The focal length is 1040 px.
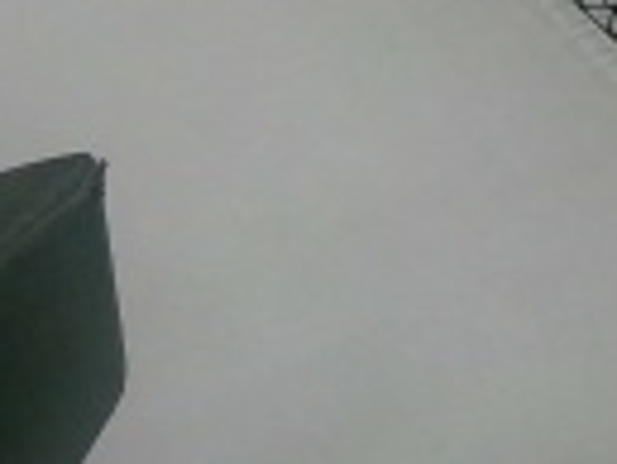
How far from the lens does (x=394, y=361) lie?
0.20 m

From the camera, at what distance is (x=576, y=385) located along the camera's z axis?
189 millimetres

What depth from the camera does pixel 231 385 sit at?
0.20 metres

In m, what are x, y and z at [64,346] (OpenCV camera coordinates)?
(-0.019, 0.009, 0.089)

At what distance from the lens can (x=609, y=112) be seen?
240 millimetres

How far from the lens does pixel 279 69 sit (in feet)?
0.84

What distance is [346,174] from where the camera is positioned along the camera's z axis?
0.23 meters

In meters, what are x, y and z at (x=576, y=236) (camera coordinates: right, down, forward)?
(0.057, 0.001, 0.214)

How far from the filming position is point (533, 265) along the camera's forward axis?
0.21 metres

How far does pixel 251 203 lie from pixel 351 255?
0.086 ft

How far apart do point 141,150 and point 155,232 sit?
2.6 centimetres

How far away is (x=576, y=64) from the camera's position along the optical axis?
25.2 cm

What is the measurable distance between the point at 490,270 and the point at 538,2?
0.312ft

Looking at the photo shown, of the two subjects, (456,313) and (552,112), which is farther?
(552,112)

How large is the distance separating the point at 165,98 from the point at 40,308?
0.562ft

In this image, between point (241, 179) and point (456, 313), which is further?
point (241, 179)

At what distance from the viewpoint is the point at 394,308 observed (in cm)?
20.5

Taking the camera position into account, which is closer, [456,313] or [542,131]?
[456,313]

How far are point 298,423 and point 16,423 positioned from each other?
0.11 metres

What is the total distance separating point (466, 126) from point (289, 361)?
7.5cm

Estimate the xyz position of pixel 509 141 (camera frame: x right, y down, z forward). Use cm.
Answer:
(4.7, -2.1, 23.5)
